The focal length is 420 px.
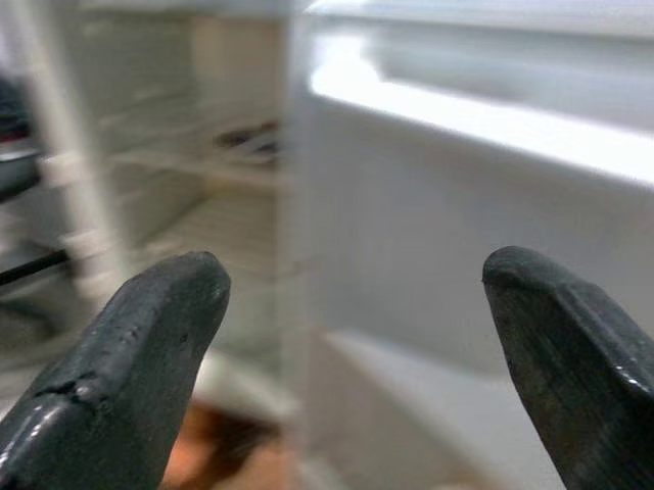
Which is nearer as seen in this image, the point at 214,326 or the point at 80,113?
the point at 214,326

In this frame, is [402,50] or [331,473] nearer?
[402,50]

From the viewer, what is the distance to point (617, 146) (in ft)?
0.576

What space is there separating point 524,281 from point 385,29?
0.755ft

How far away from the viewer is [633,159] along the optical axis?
17.0 centimetres

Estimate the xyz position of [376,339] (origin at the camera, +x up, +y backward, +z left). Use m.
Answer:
(-0.091, -0.377, -0.046)

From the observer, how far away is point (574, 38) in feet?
0.724

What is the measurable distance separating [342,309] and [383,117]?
0.634ft

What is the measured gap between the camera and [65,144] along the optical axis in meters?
0.591

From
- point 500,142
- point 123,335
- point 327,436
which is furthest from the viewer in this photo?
point 327,436

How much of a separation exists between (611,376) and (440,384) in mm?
291

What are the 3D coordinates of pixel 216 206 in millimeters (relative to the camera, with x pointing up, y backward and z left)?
(71, -892, 237)

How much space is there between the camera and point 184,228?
0.813m

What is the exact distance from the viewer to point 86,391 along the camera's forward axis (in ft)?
0.182

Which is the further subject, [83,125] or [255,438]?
[255,438]

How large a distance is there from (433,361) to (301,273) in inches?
5.45

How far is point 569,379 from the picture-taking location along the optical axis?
0.228 feet

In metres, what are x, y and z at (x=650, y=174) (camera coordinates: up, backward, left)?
(0.026, -0.165, -0.129)

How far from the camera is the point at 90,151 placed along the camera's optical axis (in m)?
0.624

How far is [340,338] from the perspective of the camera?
1.282 ft

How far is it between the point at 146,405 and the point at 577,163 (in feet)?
0.629

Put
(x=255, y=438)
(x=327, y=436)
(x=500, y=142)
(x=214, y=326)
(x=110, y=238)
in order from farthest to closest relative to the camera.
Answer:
(x=255, y=438)
(x=110, y=238)
(x=327, y=436)
(x=500, y=142)
(x=214, y=326)

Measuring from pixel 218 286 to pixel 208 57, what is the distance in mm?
861
